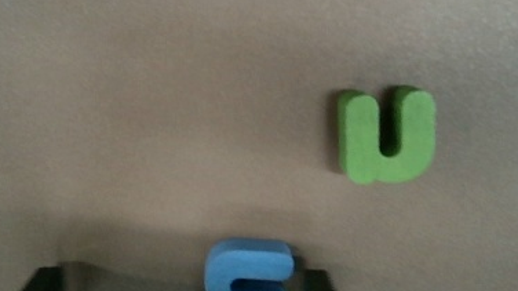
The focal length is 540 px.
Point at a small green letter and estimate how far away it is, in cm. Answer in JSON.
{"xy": [365, 163], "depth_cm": 13.8}
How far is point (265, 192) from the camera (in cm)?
14.8
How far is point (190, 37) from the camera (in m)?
0.139
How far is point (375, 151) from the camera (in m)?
0.137
